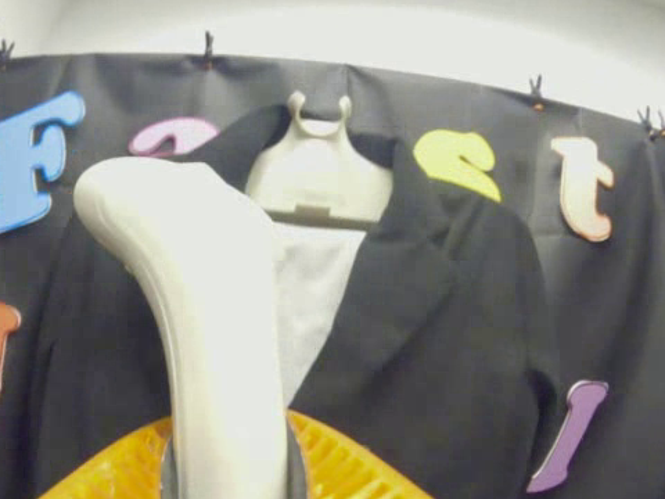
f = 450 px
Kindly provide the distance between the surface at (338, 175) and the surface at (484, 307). 6.3 in
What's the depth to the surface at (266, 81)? 37.6 in
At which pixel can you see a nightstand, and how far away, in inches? I can't find the nightstand in this picture.
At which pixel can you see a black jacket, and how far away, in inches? (450, 338), 11.7 in
